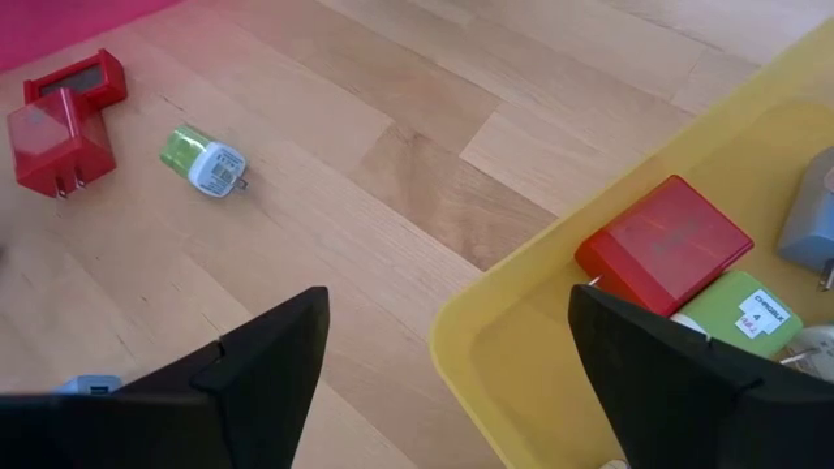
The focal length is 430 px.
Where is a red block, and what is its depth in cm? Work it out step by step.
Position in the image: (670, 242)
Endpoints: (629, 209), (697, 291)
Size in pixels = sqrt((697 - 629)**2 + (291 - 209)**2) = 107 px
Physical size ~ 4.4 cm
Distance from the camera = focal length * physical size / size in pixels = 430 * 4.4 / 107 = 17.7 cm
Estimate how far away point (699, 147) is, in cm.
21.5
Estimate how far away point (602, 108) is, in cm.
24.2
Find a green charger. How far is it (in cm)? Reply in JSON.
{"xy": [736, 312], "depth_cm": 16.5}
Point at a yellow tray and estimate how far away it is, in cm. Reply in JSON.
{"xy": [504, 356], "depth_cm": 20.4}
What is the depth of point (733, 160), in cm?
22.0
